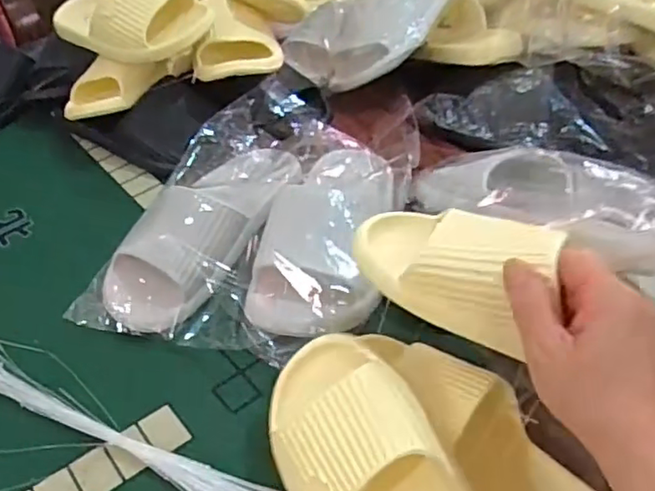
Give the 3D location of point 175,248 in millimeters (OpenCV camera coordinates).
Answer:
(-139, 3, 548)

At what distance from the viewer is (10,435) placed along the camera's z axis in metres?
0.452

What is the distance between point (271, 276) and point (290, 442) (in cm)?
17.7

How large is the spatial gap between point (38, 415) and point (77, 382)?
1.74 inches

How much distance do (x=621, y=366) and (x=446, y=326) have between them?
101 mm

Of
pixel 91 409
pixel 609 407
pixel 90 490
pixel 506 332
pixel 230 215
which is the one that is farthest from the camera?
pixel 230 215

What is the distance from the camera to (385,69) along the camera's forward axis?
830 millimetres

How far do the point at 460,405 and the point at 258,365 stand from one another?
0.169 metres

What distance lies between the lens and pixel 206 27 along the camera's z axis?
0.706 meters

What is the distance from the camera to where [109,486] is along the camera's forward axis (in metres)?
0.429

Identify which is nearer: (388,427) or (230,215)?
(388,427)

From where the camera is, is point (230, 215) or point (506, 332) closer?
point (506, 332)

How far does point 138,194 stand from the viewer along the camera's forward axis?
69.8cm

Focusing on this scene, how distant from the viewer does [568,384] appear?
342 mm

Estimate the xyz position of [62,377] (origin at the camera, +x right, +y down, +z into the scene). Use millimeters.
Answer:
(-232, 115, 500)

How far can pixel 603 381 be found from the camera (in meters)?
0.333

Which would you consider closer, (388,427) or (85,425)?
(388,427)

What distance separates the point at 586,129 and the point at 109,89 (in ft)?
1.759

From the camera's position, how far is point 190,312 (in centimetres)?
52.3

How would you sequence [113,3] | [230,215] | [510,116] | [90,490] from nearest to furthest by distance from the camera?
1. [90,490]
2. [230,215]
3. [113,3]
4. [510,116]

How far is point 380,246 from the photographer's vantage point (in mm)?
433

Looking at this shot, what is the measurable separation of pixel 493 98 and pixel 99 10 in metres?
0.472

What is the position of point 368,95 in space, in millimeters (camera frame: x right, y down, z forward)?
(49, -207, 902)
